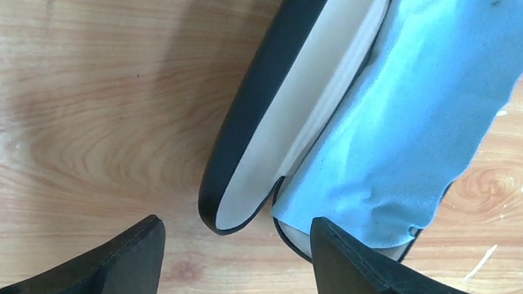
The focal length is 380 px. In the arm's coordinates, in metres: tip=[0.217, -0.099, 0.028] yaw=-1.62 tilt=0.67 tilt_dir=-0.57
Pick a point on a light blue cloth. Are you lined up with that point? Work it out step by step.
Light blue cloth: pixel (473, 23)
Spot straight below the gripper: (234, 220)
Gap right in the picture ≈ 0.098 m
Gap up in the picture ≈ 0.076 m
Picture right, in the arm's axes = (cos(yaw), sin(yaw)) = (cos(-1.62), sin(-1.62)) = (-0.049, -0.999)
Picture up, in the arm's axes = (-sin(yaw), cos(yaw)) = (0.999, -0.049)
Move = gap right × picture right + gap up × picture up = 0.098 × (-0.049, -0.999) + 0.076 × (0.999, -0.049) = (0.071, -0.102) m
Goal = tip + move = (0.217, -0.099) + (0.071, -0.102) = (0.288, -0.201) m
Distance to move = √(0.071² + (-0.102)²) = 0.124 m
Lined up (within 0.02 m)? 0.124 ≥ 0.02, so no
